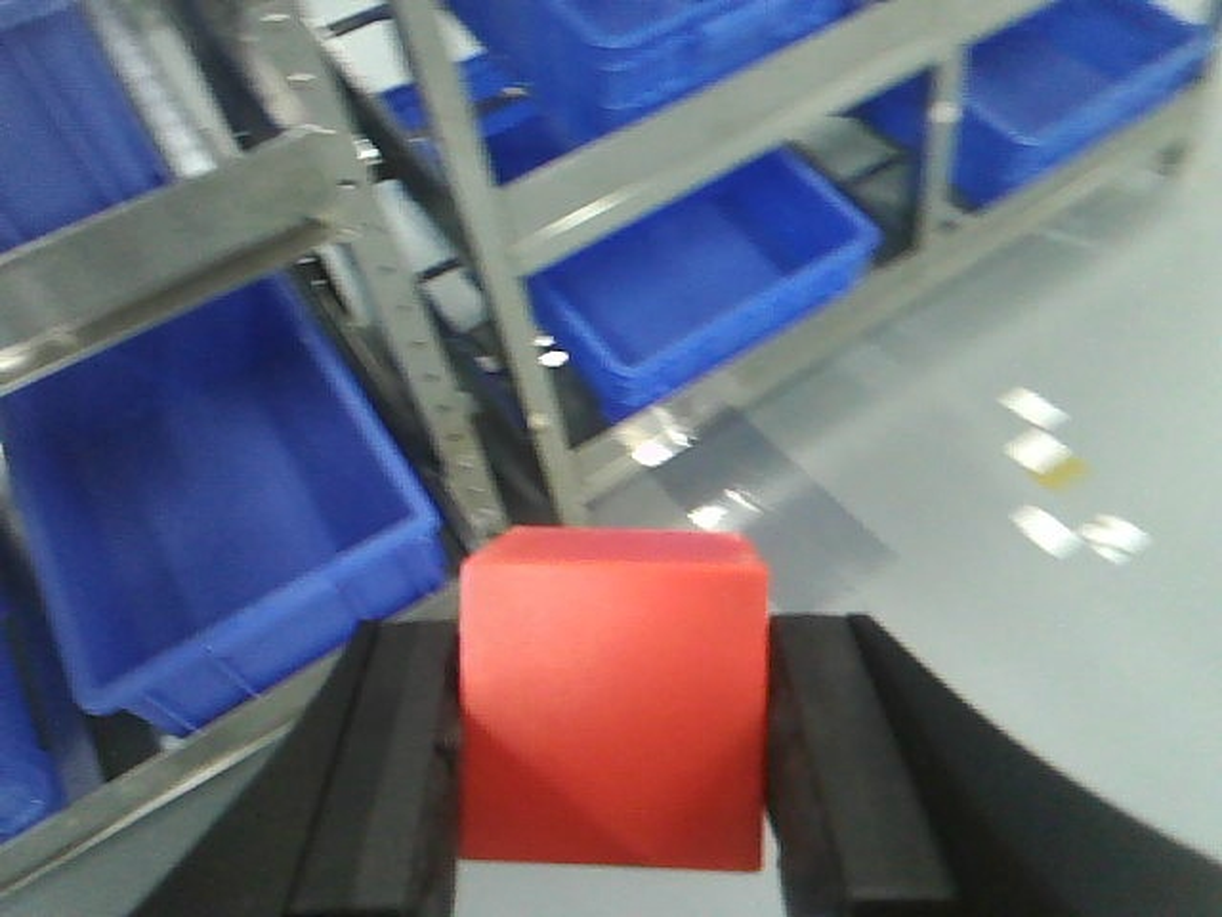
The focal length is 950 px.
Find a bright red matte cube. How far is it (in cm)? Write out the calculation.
Location: (611, 707)
Opposite edges: (459, 696), (766, 701)
Apparent size = √((766 - 459)² + (701 - 696)²) = 307 px
Real size ≈ 3.4 cm
Depth = focal length · real size / apparent size = 950 · 3.4 / 307 = 10.5 cm
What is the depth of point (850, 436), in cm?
129.0
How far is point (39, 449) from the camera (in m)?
1.124
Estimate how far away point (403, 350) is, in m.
0.972
